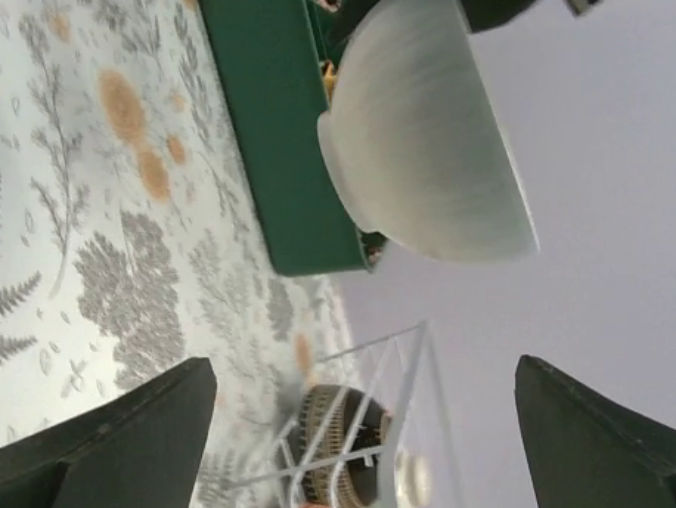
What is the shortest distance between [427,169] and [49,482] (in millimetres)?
146

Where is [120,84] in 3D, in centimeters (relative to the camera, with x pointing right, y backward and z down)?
(-12.3, -34.1, -9.5)

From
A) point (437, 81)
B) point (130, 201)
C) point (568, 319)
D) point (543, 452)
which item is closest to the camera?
point (543, 452)

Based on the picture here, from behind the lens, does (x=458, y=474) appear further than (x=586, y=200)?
Yes

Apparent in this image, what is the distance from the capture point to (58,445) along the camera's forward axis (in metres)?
0.09

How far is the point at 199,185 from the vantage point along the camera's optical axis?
41.2cm

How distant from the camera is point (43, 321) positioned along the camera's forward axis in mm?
249

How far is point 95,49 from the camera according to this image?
32.5cm

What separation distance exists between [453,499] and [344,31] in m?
0.71

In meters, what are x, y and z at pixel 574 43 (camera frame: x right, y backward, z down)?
(0.262, -0.641, -0.232)

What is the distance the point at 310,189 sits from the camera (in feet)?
1.57

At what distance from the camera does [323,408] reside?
450 mm

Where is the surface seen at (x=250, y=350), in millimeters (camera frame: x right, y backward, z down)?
(-65, -435, 73)

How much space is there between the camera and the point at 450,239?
0.20 metres

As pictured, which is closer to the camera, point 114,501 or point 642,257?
point 114,501

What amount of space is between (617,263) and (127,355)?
1.905ft

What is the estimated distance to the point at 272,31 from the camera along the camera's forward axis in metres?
0.45

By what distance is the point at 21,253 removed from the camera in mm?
246

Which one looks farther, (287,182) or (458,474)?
(458,474)

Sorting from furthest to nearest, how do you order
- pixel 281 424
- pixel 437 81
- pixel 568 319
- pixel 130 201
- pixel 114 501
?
pixel 568 319, pixel 281 424, pixel 130 201, pixel 437 81, pixel 114 501

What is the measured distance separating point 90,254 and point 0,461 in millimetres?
218

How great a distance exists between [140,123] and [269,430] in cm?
23.9

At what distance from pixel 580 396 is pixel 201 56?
1.363ft
